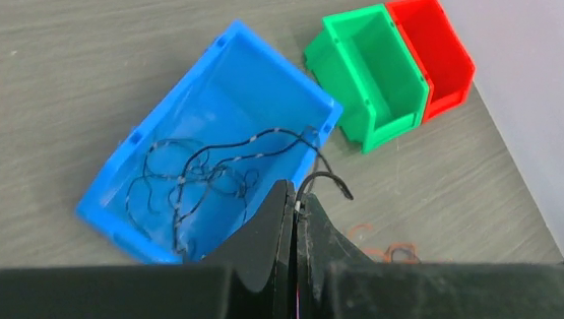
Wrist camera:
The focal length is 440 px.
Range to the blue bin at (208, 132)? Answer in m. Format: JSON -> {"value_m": 0.527}
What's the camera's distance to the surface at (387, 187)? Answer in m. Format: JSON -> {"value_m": 0.620}
